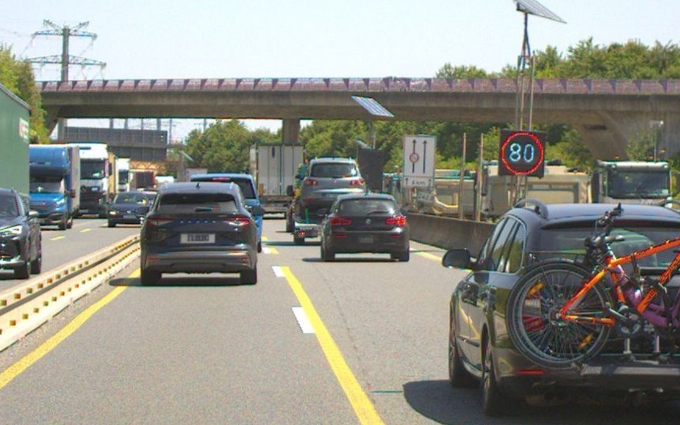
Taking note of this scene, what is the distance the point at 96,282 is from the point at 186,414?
1720 centimetres

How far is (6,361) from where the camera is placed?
22.8 metres

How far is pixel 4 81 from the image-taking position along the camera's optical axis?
6481cm

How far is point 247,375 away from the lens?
21629 millimetres

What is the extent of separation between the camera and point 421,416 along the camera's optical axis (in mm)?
18121

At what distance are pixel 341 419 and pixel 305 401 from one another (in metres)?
1.30

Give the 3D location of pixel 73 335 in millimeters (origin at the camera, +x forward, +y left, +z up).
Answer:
(27132, 2668, -1223)

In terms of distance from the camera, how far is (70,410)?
59.3ft

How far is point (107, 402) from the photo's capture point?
1883 centimetres

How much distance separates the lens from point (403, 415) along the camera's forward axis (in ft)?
59.4

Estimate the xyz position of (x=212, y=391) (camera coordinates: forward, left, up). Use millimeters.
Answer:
(19827, 927, -1299)

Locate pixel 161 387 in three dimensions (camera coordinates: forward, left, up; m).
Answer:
(20.29, 1.33, -1.30)

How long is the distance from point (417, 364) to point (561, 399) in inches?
256

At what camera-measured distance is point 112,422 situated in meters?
17.5

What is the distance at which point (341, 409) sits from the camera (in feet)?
60.5
